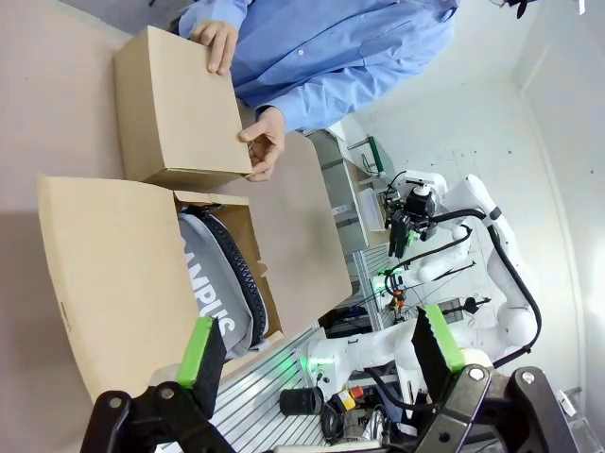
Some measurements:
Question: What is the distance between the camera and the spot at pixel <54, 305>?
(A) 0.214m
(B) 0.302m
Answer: B

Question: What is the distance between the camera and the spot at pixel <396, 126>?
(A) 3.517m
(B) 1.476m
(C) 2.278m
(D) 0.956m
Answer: A

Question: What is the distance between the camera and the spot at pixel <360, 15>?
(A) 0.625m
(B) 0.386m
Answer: A

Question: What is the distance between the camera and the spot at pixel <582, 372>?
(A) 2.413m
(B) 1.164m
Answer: A

